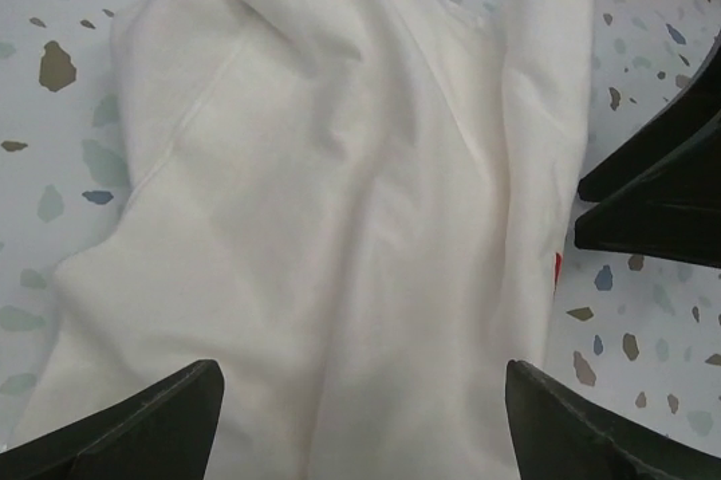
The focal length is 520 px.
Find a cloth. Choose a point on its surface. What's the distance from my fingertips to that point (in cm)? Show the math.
Where the fingertips would meet: at (361, 372), depth ≈ 14.8 cm
Cloth: at (357, 153), depth ≈ 20.0 cm
Forward = object depth − fingertip depth = 20.0 − 14.8 = 5.2 cm
Right of the fingertips ≈ -0.5 cm
Down from the fingertips ≈ -7.5 cm
Distance = √(forward² + right² + down²) = √(5.2² + (-0.5)² + (-7.5)²) = 9.1 cm
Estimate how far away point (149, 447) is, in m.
0.102
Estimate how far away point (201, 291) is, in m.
0.190
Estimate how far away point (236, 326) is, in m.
0.186
